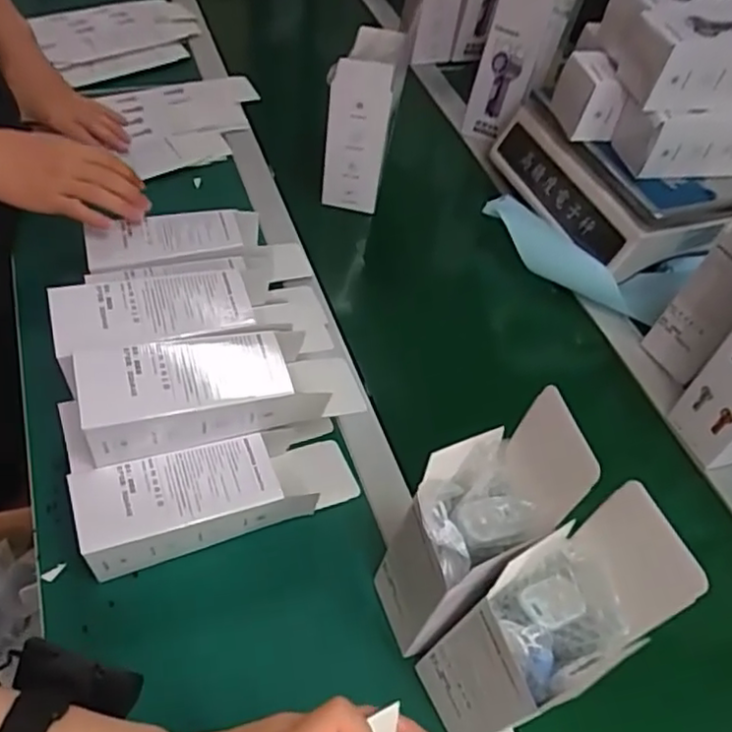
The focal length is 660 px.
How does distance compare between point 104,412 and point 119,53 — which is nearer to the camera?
point 104,412

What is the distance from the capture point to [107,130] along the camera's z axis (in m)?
0.895

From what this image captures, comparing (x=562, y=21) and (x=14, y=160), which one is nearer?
(x=14, y=160)

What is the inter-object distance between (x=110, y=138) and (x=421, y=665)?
76.6 centimetres

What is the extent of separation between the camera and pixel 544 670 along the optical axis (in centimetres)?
39.3

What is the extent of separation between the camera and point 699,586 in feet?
1.138

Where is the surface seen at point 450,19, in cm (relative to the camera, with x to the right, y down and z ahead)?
(12.9, -54.8, 113.2)

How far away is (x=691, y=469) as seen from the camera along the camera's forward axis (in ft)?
2.471

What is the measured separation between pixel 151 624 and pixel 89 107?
696mm

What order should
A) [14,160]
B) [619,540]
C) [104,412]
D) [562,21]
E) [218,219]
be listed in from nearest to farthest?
[619,540], [104,412], [14,160], [218,219], [562,21]

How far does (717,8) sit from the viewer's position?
78.1 centimetres

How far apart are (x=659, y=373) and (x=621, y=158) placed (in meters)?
0.254

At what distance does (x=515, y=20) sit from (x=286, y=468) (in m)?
0.662

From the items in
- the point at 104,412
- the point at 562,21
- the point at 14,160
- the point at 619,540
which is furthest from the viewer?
the point at 562,21

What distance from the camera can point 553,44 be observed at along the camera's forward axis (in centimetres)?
95.6

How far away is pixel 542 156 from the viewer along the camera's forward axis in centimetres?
89.8

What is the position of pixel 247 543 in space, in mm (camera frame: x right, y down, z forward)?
(-106, 159, 570)

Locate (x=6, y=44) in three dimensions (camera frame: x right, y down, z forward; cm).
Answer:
(-44.8, -39.6, 83.4)

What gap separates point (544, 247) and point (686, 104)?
0.207 metres

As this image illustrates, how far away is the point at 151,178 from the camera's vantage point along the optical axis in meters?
0.873

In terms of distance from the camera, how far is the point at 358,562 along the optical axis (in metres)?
0.562

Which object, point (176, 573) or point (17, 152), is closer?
point (176, 573)

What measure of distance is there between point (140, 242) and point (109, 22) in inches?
23.60
